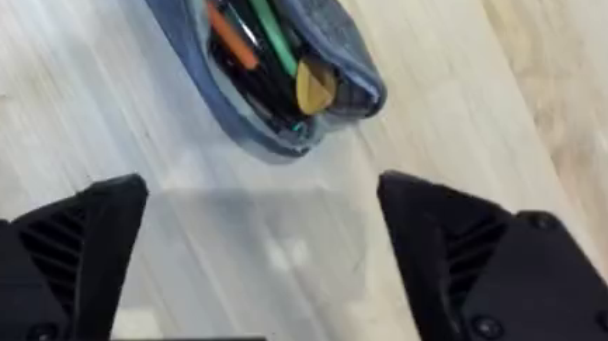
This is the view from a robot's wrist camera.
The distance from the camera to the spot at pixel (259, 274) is 37.9 centimetres.
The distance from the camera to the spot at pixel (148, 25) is 35.0 centimetres.
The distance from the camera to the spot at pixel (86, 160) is 34.6 centimetres.
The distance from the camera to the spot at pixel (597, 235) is 44.2 centimetres.
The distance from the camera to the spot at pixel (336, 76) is 35.6 centimetres.
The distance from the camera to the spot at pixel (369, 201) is 39.5 centimetres.
